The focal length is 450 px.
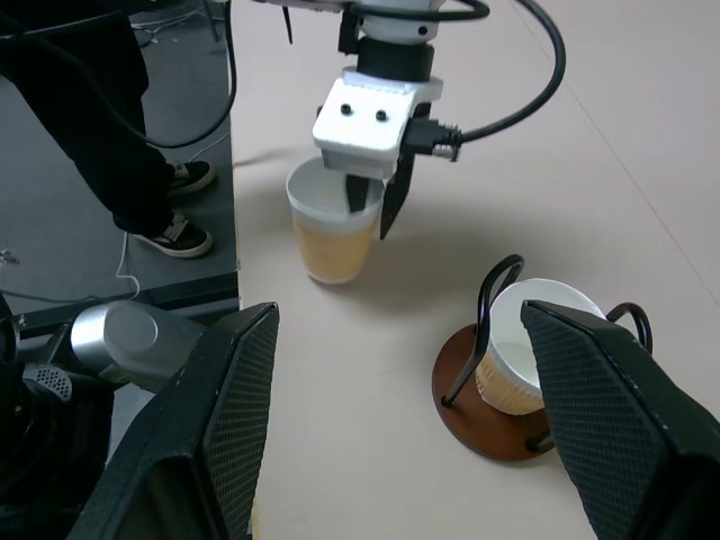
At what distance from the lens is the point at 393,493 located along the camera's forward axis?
296 millimetres

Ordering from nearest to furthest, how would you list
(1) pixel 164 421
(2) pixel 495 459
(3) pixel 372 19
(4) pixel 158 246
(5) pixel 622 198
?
1. (1) pixel 164 421
2. (3) pixel 372 19
3. (2) pixel 495 459
4. (5) pixel 622 198
5. (4) pixel 158 246

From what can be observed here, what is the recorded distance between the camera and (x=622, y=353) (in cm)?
7.3

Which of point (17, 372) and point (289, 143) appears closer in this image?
point (17, 372)

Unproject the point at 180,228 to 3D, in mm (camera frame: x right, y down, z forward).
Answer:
(-498, -117, 1269)

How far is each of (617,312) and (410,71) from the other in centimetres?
18.7

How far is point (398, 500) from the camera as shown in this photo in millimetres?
293

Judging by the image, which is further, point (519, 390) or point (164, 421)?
point (519, 390)

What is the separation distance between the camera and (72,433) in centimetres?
37.4

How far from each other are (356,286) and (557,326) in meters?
0.29

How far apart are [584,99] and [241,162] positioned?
15.22 inches

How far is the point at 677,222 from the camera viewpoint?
0.41m

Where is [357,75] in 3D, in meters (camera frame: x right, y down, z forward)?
(0.001, -0.108, 0.248)

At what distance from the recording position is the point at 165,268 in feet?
4.21

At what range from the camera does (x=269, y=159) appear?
1.503 ft

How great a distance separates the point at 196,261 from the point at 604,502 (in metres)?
1.33

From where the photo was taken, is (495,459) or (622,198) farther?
(622,198)

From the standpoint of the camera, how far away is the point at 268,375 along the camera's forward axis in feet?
0.31

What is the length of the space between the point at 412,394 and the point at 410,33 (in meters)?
0.24

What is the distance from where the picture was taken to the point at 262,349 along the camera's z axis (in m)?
0.09

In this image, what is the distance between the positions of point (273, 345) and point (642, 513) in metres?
0.07

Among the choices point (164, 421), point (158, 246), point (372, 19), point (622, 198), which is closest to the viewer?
point (164, 421)

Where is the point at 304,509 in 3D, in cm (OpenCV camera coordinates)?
(-3.3, 15.7, 28.9)
